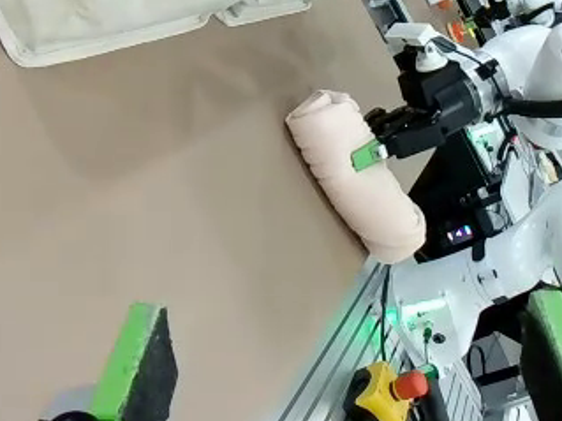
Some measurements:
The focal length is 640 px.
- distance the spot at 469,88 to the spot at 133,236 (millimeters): 437
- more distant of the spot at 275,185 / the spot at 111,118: spot at 275,185
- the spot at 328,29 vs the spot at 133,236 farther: spot at 328,29
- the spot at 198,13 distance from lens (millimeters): 569
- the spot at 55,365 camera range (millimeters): 355
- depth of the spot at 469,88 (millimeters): 700
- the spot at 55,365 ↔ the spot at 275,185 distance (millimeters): 331
